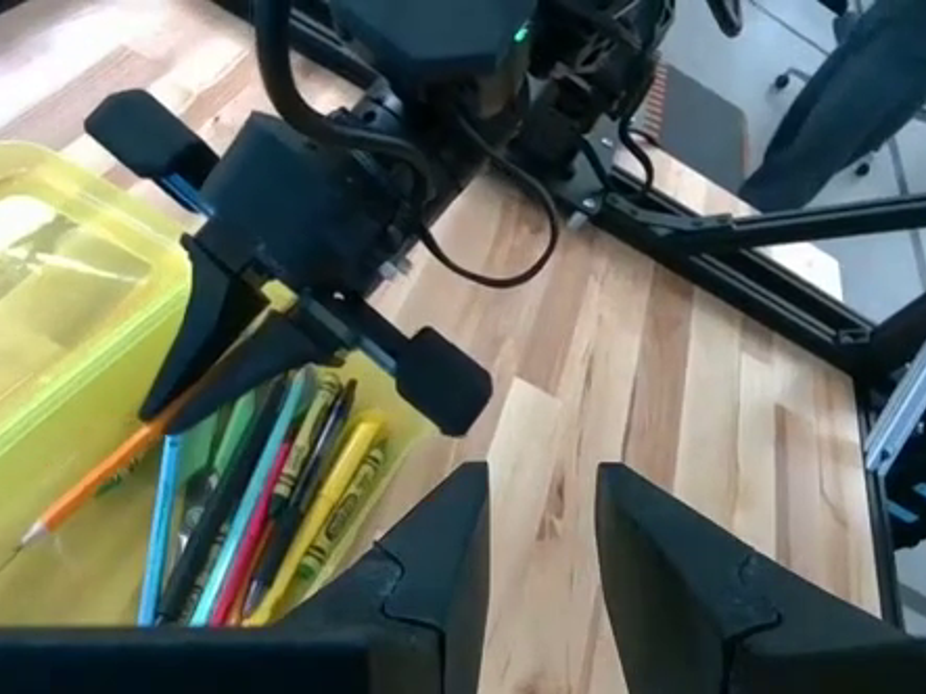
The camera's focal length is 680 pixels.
- fingertip-to-tray at column 130, row 465 distance: 10.7 in
